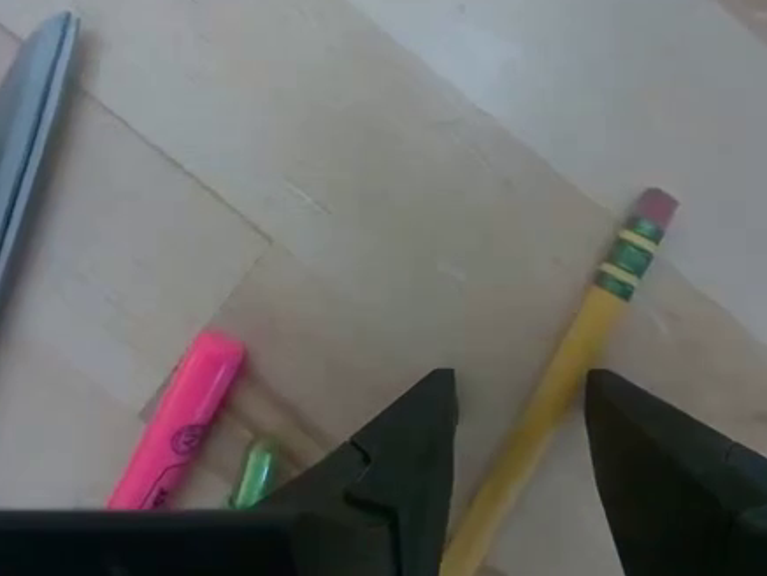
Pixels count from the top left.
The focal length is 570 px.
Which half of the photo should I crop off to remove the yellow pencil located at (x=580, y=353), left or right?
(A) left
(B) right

(B) right

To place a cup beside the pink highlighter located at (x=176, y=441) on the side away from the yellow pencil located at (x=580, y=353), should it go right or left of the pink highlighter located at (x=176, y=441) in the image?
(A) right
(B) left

(B) left

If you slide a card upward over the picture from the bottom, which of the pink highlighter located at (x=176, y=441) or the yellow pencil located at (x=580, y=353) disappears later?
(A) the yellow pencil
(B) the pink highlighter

(A) the yellow pencil

